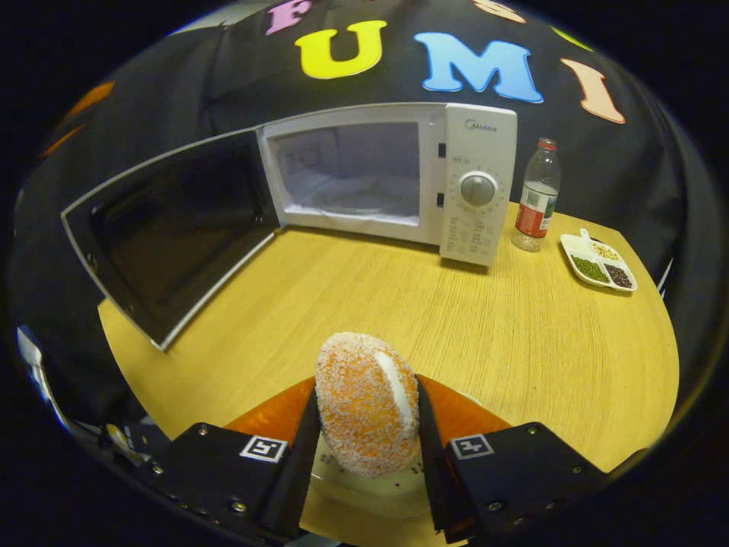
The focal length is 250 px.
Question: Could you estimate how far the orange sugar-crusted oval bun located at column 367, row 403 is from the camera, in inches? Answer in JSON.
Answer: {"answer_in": 3.9}

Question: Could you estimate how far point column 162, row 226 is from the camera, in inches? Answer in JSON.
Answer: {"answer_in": 8.6}

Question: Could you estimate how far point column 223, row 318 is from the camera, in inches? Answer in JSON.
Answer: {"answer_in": 11.3}

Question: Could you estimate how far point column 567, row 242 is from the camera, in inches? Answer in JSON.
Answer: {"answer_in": 13.3}

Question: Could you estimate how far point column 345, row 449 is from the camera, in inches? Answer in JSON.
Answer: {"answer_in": 3.5}

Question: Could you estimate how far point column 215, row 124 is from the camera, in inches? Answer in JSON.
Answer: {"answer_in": 24.8}

